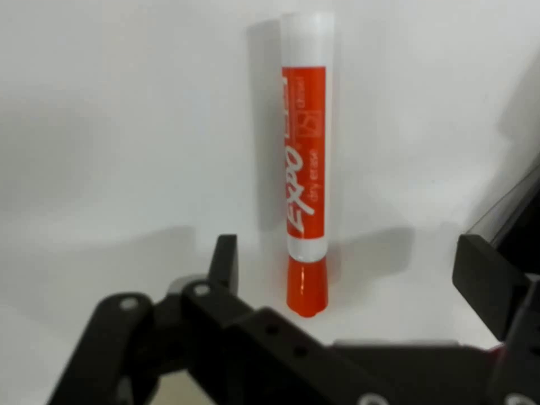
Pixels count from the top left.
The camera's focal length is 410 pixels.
Q: Which is farther out, the slim red-and-white cylindrical marker at <307, 157> or the spot at pixel <341, 366>? Return JSON.
A: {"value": "slim red-and-white cylindrical marker at <307, 157>"}
Q: What depth would a depth sensor at the camera report for the spot at pixel <527, 360>? I need it in cm. Return JSON.
A: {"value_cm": 8}
Q: Is the spot at pixel <479, 73> out past 36 centimetres from the camera? Return JSON.
A: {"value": false}
Q: If I'm looking through this camera, how far away is the spot at pixel <429, 276>? I need it in cm. Return JSON.
A: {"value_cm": 19}
